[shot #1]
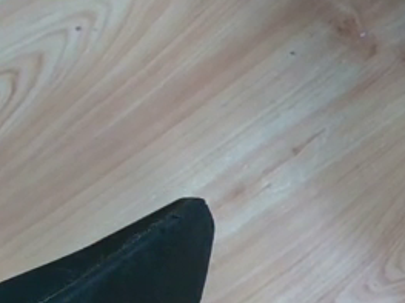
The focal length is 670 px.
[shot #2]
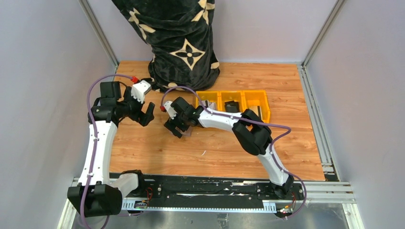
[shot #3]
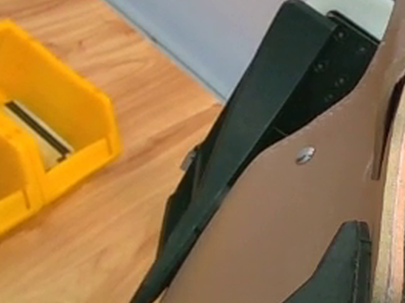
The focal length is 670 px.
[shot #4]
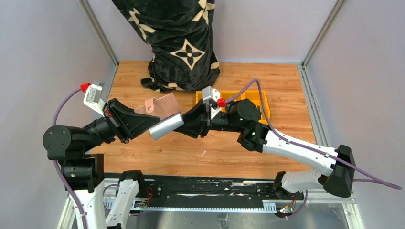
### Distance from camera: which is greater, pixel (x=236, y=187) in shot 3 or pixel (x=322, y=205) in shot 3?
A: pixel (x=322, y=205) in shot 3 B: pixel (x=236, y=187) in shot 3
B

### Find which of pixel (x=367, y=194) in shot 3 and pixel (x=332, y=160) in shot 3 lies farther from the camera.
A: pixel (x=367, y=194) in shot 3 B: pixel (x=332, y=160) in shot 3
B

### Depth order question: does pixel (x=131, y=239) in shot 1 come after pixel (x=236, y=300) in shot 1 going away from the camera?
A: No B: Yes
A

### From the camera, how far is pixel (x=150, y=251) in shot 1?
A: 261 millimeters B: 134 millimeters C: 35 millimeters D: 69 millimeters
B

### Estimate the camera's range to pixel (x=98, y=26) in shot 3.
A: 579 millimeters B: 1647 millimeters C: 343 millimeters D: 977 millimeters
D

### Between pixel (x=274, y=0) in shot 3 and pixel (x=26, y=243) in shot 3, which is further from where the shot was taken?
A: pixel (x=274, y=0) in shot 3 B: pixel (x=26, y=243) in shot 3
A

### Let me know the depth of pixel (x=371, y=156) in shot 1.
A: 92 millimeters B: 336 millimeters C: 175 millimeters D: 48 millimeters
B

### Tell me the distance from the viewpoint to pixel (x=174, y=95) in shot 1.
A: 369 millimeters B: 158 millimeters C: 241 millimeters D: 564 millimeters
A

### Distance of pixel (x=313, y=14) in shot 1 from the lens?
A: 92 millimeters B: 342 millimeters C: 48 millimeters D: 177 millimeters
B

